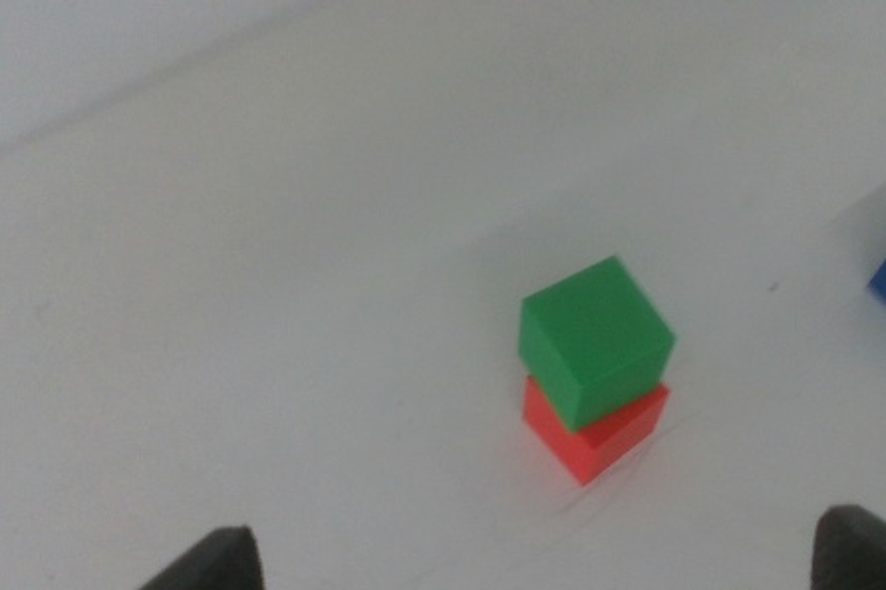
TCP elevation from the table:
31.6 cm
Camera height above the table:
43.4 cm
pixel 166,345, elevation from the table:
0.0 cm
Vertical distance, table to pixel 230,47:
2.8 cm
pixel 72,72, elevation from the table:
6.1 cm
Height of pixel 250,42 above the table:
2.3 cm
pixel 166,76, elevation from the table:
2.6 cm
